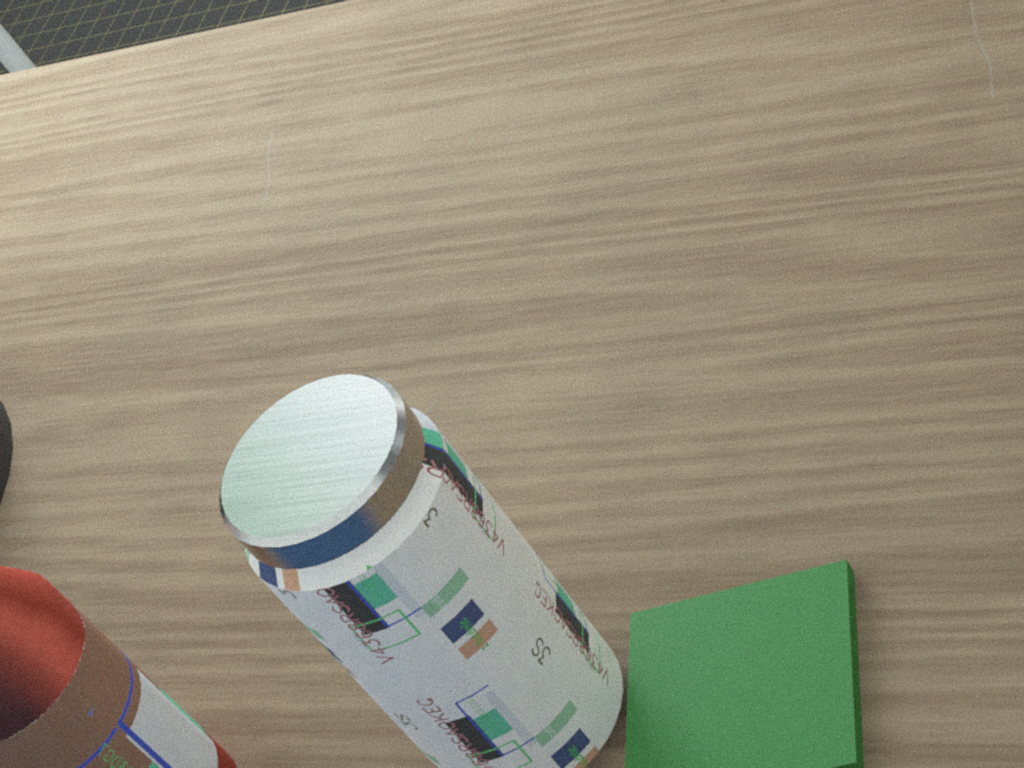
Kindly provide the distance between the jar near (418,580) and pixel (306,440). (in centimetres) Tell me briefly.
Roughly 5.3 centimeters in a straight line.
Report the depth value at the jar near (418,580). (in centimetres) Tell me briefly.
The camera is 63.2 centimeters from the jar near (418,580).
Calculate the distance from pixel (466,587) to pixel (394,488). (in centimetres) Tell me briefly.
Straight line: 4.4 centimeters.
Say whether pixel (306,440) is located less than 40 centimeters from the camera that shot this. Yes or no?
no
quick q: pixel (522,522) farther from cam than pixel (394,488)? Yes or no?
yes
Along the viewing direction, how far away is pixel (365,551) (centimetres)? Tell me briefly.
62.3 centimeters.
how far away is pixel (758,608) from the camera in this shot
(in centimetres) Tell me briefly.
I'd say 70.8 centimeters.
What depth would a depth sensor at the camera report for pixel (466,587) (centimetres)? Tell me briefly.
It's 64.4 centimeters away.
